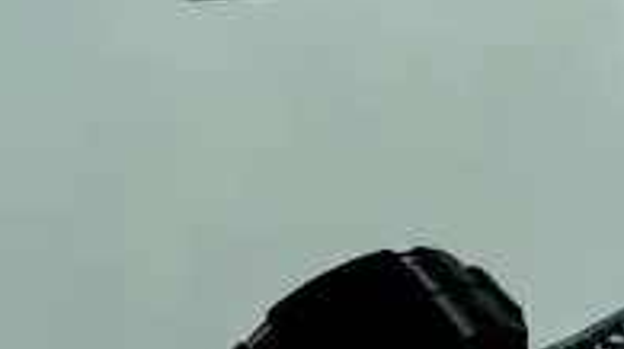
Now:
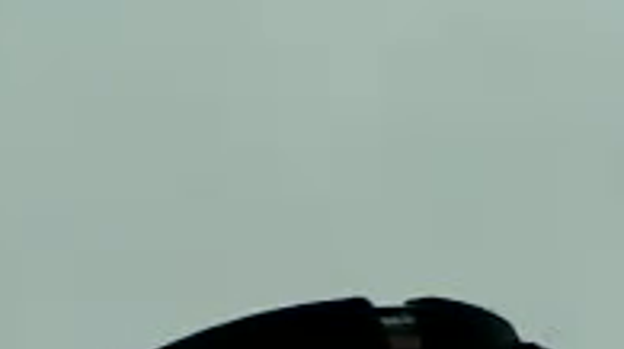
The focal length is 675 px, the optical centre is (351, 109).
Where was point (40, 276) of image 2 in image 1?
[115, 322]
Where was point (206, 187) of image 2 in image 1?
[218, 239]
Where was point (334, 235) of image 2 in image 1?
[321, 258]
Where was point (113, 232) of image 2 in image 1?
[160, 281]
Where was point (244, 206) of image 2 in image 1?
[251, 248]
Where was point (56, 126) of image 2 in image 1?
[85, 210]
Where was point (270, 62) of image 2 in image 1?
[236, 140]
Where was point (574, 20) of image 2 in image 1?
[460, 73]
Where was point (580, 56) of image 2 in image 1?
[470, 101]
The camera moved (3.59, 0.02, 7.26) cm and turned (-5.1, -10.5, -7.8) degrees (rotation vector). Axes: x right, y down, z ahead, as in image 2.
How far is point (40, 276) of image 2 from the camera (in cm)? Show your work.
In image 1: (115, 322)
Lens distortion: too large to triangulate
Depth by eye ~ 16.9 cm
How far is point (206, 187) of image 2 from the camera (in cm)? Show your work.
In image 1: (218, 239)
Lens distortion: small
Without the rotation = (218, 239) rotated by (5.1, 10.5, 7.8) degrees = (332, 165)
Disparity in x = 332 - 206 = 126 px
Pixels from centre = 332 - 351 = -19 px
Depth = (focal length * move right - pixels from centre * move ahead) / disparity = (675 * 3.59 - (-19) * 7.26) / 126 = (2423.25 - (-137.94)) / 126 = 2561.19 / 126 = 20.3 cm
